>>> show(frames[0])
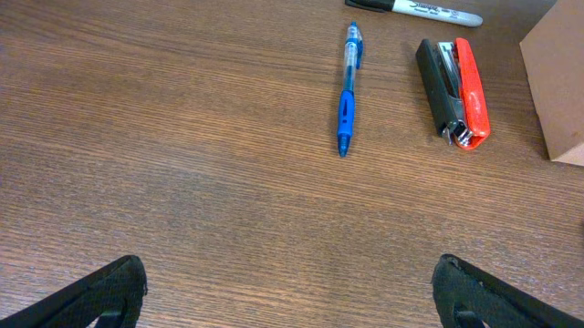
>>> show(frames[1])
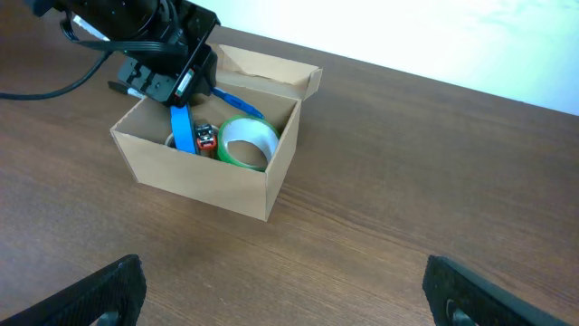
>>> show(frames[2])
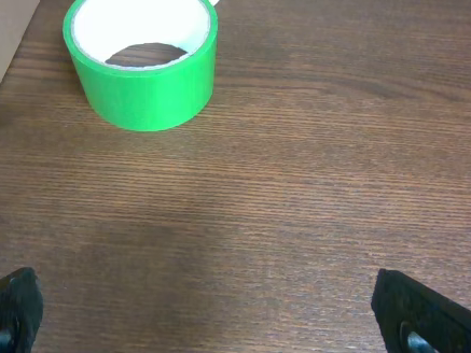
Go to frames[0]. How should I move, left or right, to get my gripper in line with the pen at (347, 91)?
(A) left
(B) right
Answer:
B
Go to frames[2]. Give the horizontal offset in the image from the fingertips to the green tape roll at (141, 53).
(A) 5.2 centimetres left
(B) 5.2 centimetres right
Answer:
A
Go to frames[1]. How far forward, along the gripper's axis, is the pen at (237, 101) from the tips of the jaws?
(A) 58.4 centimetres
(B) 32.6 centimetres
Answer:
B
